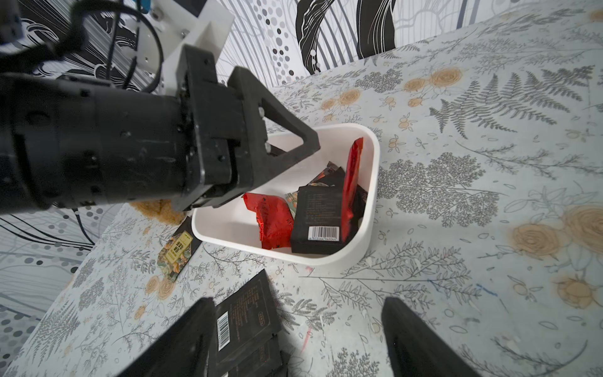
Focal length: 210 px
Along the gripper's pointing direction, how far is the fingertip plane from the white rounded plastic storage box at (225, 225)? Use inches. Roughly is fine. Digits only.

8

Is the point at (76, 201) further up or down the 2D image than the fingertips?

up

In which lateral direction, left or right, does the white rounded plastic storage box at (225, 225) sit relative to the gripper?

left

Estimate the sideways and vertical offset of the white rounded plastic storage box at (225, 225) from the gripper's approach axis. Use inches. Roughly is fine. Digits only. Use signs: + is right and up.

[-5, -4]

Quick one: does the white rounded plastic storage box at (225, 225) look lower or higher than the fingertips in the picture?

higher

